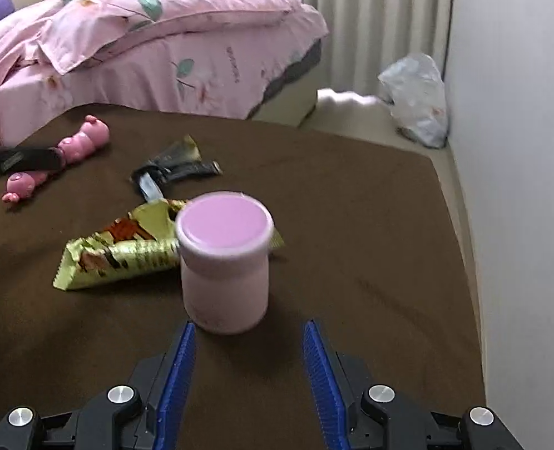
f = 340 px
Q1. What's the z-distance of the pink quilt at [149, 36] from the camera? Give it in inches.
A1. About 19.0 inches from the camera.

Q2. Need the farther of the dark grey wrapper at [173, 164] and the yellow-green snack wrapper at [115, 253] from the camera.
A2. Probably the dark grey wrapper.

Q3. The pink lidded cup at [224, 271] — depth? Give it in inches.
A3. Close to 6.5 inches.

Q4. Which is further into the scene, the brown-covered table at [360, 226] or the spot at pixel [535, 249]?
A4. The spot at pixel [535, 249] lies farther out.

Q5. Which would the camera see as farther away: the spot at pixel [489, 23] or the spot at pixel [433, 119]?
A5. The spot at pixel [433, 119] lies farther out.

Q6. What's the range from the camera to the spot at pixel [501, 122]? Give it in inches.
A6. Close to 32.6 inches.

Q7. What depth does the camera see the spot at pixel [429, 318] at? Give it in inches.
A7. About 8.5 inches.

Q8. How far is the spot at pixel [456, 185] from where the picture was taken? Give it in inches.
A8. Somewhere near 49.3 inches.

